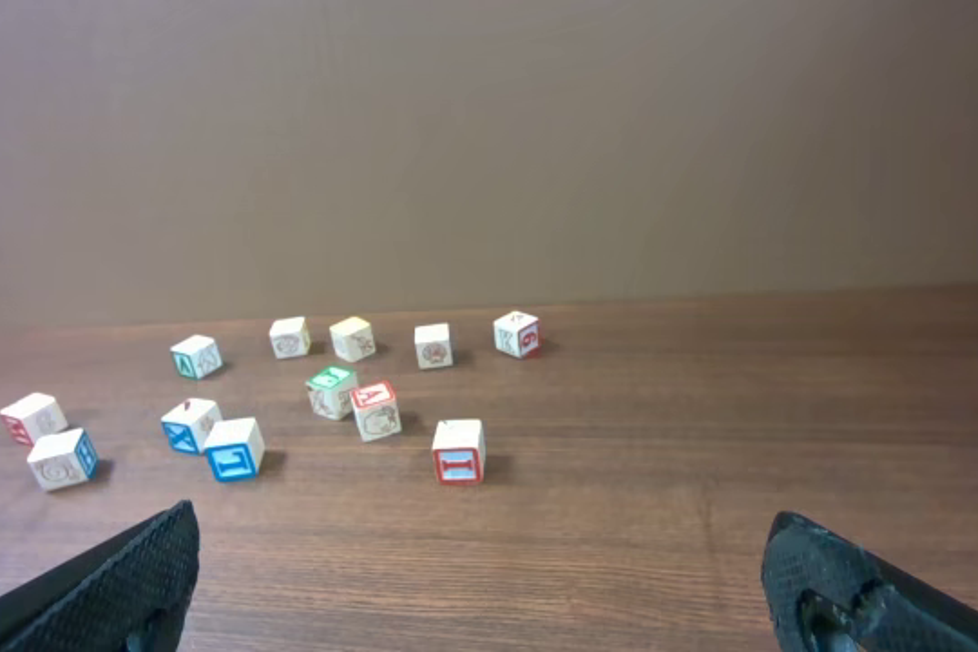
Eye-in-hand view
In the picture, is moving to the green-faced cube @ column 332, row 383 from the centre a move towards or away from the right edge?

away from

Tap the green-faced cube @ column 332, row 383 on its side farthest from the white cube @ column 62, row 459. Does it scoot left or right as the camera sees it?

left

